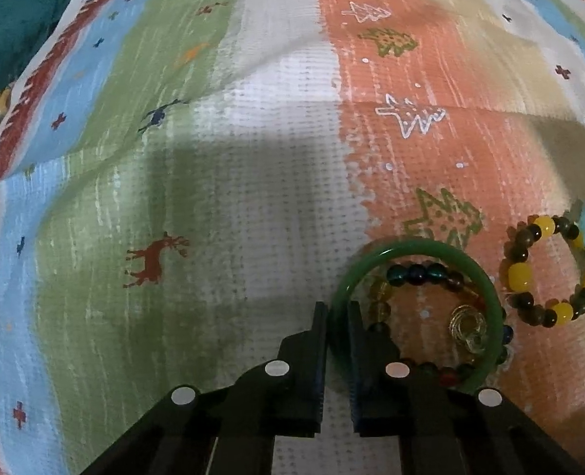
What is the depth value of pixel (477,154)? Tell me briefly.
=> Somewhere near 0.140 metres.
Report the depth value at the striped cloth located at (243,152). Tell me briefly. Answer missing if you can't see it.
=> Roughly 0.148 metres.
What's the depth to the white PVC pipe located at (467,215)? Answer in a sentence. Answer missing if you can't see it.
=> missing
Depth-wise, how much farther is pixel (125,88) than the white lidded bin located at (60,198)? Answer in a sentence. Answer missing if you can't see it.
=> missing
